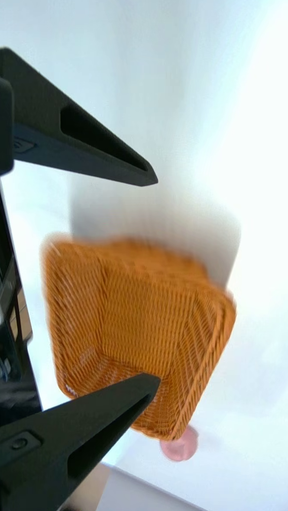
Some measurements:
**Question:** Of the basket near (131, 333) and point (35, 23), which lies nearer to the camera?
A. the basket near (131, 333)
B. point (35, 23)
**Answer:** B

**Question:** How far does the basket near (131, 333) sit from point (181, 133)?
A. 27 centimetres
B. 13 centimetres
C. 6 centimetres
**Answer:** A

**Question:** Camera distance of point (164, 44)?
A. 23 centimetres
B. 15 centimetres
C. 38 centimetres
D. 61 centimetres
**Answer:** A

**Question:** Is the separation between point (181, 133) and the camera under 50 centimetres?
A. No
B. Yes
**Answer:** B

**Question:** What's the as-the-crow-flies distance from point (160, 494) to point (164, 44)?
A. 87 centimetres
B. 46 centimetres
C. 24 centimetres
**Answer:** A

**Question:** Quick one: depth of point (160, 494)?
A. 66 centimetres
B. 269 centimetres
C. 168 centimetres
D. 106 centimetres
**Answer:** A

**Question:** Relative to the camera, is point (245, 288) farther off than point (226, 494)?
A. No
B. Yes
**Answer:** A

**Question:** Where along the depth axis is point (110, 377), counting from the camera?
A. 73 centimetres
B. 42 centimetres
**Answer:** B

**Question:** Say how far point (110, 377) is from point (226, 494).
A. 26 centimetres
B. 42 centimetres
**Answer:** B

